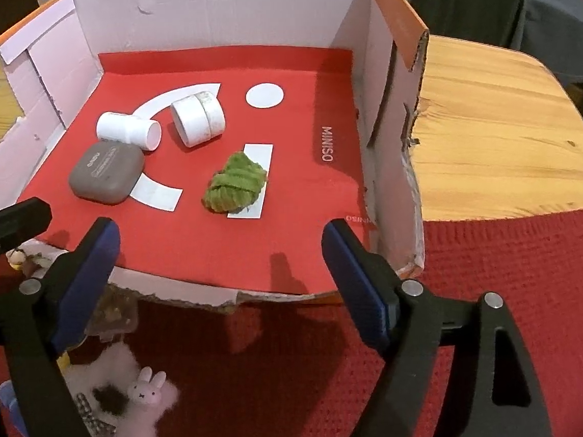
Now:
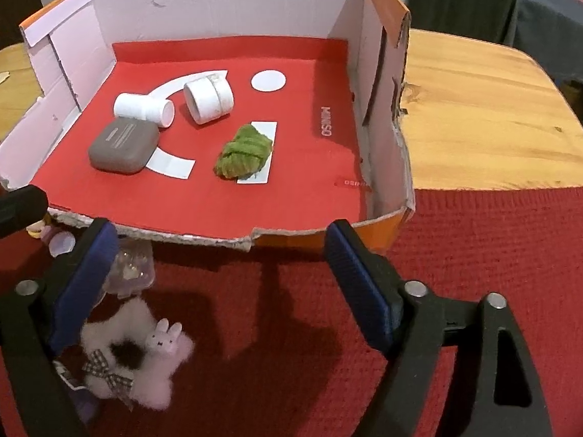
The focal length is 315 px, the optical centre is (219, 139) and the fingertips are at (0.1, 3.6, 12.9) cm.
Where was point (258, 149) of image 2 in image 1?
[249, 183]
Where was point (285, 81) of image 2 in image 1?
[283, 96]
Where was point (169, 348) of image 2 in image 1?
[151, 400]
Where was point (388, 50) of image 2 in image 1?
[398, 66]
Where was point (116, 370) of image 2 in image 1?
[99, 415]
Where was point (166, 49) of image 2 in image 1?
[155, 60]
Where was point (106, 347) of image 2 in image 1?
[89, 392]
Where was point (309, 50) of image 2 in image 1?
[310, 60]
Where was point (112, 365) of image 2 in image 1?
[95, 410]
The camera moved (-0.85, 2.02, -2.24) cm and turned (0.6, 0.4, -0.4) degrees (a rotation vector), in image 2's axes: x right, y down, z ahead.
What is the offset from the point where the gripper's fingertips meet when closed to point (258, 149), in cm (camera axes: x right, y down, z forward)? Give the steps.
In image 1: (249, 183)
Lens distortion: small
Without the rotation = (249, 183) rotated by (-0.6, -0.4, 0.4) degrees = (247, 187)
Shift in y = 187 - 149 = 38 px
Pixels from centre = 187 - 139 = 48 px
Depth = (focal length * move down - pixels from centre * move ahead) / shift = (315 * 2.02 - 48 * (-2.24)) / 38 = (636.3 - (-107.52)) / 38 = 743.82 / 38 = 19.6 cm
Right of the camera = (x - centre x) * depth / focal length = (258 - 219) * 19.6 / 315 = 2.4 cm
Down from the camera = (y - centre y) * depth / focal length = (149 - 139) * 19.6 / 315 = 0.6 cm
Offset = (right, down, depth) - fingertips = (2.4, 0.6, 19.6) - (0.1, 3.6, 12.9) = (2.3, -3.0, 6.7) cm
If I closed now, would that point be between the fingertips? no
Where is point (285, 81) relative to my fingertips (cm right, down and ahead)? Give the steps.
In image 1: (283, 96)
Lens distortion: small
Without the rotation = (283, 96) rotated by (-0.6, -0.4, 0.4) degrees = (281, 100)
Shift in y = 100 - 81 = 19 px
Pixels from centre = 100 - 139 = -39 px
Depth = (focal length * move down - pixels from centre * move ahead) / shift = (315 * 2.02 - (-39) * (-2.24)) / 19 = (636.3 - 87.36) / 19 = 548.94 / 19 = 28.9 cm
Right of the camera ~ 6.3 cm
Down from the camera ~ -5.5 cm
Offset = (right, down, depth) - fingertips = (6.3, -5.5, 28.9) - (0.1, 3.6, 12.9) = (6.2, -9.1, 16.0) cm
If I closed now, would that point be between the fingertips? no
